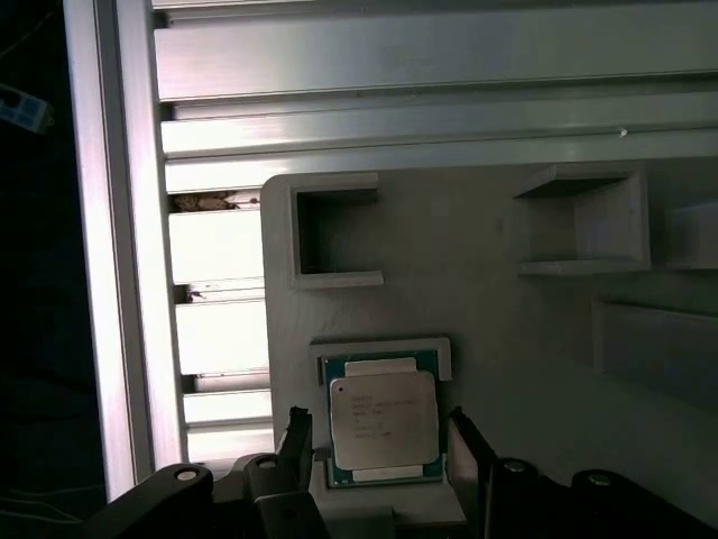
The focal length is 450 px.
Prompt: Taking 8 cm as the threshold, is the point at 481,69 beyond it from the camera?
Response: Yes.

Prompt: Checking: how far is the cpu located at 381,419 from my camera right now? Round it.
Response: Roughly 18 cm.

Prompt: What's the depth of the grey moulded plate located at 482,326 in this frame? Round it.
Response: Roughly 19 cm.

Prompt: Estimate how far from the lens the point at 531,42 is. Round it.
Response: Roughly 19 cm.

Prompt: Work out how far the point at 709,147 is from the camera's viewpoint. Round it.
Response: Roughly 20 cm.

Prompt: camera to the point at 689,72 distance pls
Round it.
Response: Roughly 20 cm.

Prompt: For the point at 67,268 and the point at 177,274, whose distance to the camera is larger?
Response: The point at 67,268.

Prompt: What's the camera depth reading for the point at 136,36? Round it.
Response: Roughly 19 cm.

